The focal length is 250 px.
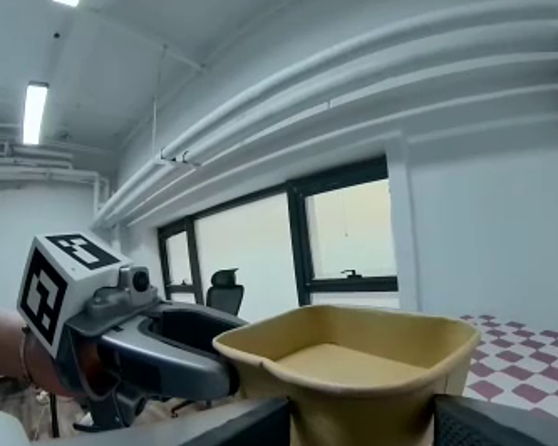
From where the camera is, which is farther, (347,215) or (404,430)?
(347,215)

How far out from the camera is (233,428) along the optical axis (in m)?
0.062

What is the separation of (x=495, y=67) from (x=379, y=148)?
0.815 meters

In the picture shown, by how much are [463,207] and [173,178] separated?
2413mm

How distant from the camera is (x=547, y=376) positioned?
334 mm

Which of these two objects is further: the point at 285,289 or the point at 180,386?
the point at 285,289

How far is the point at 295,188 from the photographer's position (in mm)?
2158

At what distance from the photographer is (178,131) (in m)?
2.687

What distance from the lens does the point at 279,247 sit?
7.594 feet

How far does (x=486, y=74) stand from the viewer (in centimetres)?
99.1

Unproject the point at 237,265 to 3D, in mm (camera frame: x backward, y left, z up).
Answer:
(-2694, 440, -431)

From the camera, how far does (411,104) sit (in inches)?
52.42

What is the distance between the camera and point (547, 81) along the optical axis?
80.8cm

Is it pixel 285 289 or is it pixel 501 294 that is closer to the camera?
pixel 501 294

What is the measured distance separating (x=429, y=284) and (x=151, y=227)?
142.64 inches

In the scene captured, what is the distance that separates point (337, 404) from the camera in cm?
7.3

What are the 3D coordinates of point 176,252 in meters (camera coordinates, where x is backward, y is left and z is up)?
(-3.510, 1.381, -0.359)

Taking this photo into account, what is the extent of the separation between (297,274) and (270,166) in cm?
87.2

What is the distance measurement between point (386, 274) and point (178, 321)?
5.489 ft

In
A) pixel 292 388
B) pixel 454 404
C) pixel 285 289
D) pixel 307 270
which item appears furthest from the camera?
pixel 285 289

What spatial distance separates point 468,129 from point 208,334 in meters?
1.514

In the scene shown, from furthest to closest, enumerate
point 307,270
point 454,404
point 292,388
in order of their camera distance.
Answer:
1. point 307,270
2. point 292,388
3. point 454,404

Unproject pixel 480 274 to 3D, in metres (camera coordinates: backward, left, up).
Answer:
(-1.009, -1.022, -0.236)
